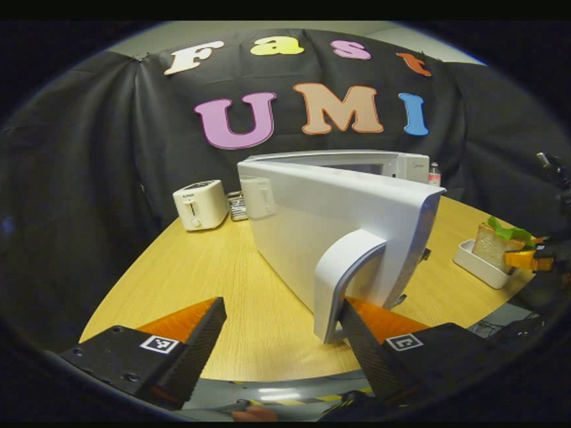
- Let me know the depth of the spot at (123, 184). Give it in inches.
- approx. 24.5 in
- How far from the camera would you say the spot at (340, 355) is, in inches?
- approx. 7.0 in
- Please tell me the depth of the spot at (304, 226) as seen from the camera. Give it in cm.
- approx. 19.8 cm
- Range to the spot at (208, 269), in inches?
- approx. 15.2 in
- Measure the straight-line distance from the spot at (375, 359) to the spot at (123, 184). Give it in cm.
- approx. 89.1 cm
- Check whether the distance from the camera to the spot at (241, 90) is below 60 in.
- yes
